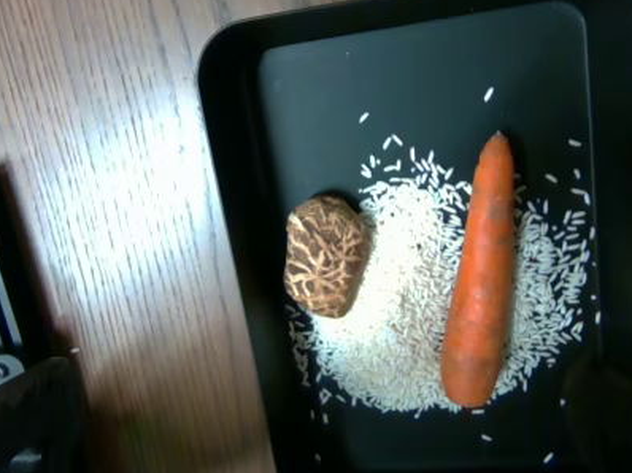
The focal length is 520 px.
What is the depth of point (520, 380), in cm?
28.1
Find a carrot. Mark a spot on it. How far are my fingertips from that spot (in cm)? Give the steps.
Where the fingertips would meet: pixel (319, 383), depth ~ 9.5 cm
Carrot: pixel (481, 300), depth ~ 25.0 cm
Ahead = object depth - fingertip depth = 25.0 - 9.5 = 15.5 cm
Right of the fingertips ~ 7.7 cm
Down from the fingertips ~ 1.4 cm
Distance = sqrt(ahead**2 + right**2 + down**2) = sqrt(15.5**2 + 7.7**2 + 1.4**2) = 17.4 cm
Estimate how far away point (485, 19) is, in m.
0.240
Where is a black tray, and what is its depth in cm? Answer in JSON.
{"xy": [534, 34], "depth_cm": 23.9}
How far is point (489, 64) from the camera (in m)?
0.244
